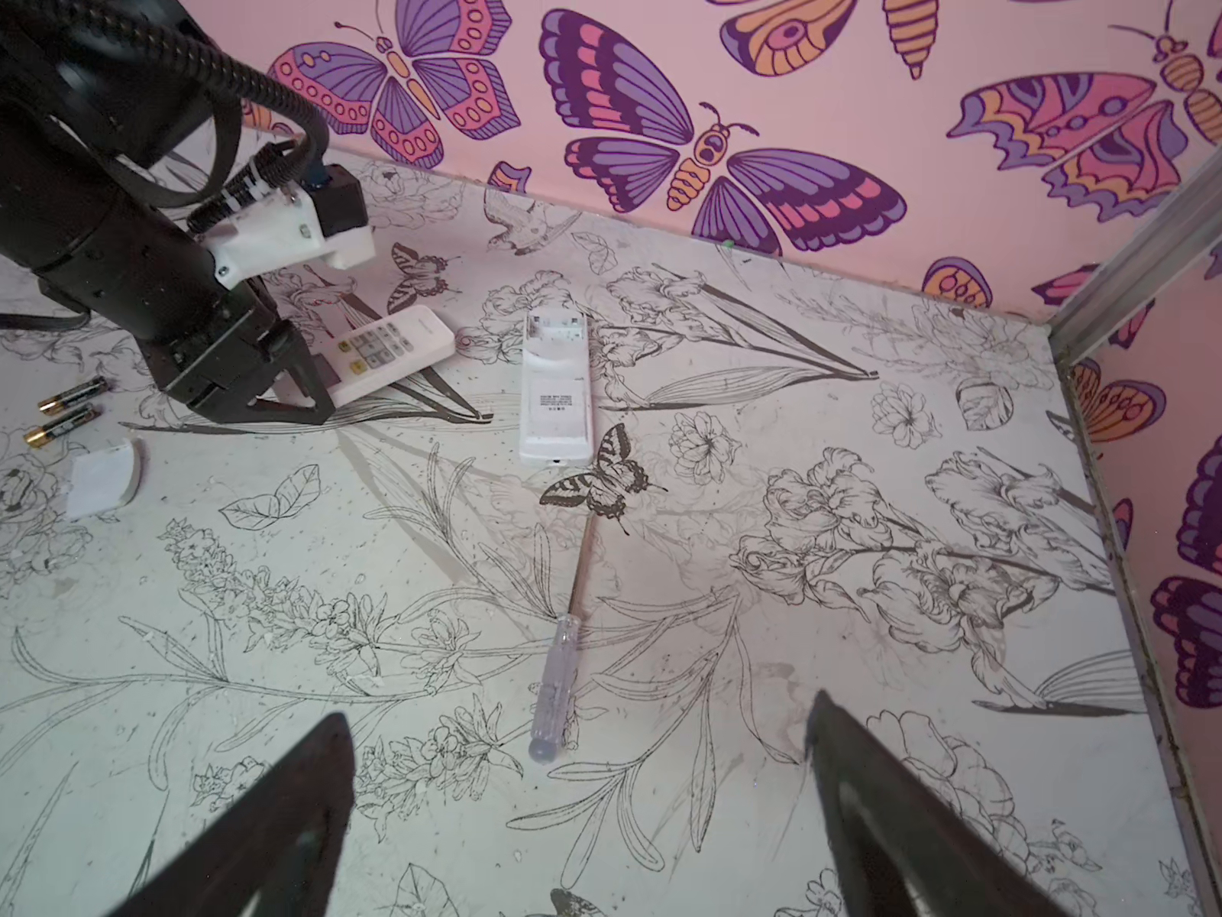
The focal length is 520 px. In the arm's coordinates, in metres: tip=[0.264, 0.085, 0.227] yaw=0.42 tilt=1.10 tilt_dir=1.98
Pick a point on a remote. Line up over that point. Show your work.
Remote: at (389, 350)
Where the gripper would land: (560, 815)
Gap right in the picture ~ -0.139 m
Gap up in the picture ~ 0.281 m
Picture right, in the arm's axes = (cos(yaw), sin(yaw)) = (cos(0.42), sin(0.42)) = (0.913, 0.408)
Picture up, in the arm's axes = (-sin(yaw), cos(yaw)) = (-0.408, 0.913)
Move = gap right * picture right + gap up * picture up = -0.139 * (0.913, 0.408) + 0.281 * (-0.408, 0.913) = (-0.242, 0.200) m
New position = tip + move = (0.264, 0.085) + (-0.242, 0.200) = (0.022, 0.285) m
Length of the move = sqrt((-0.242)**2 + 0.200**2) = 0.314 m
Already lined up (within 0.02 m)? 0.314 >= 0.02, so no
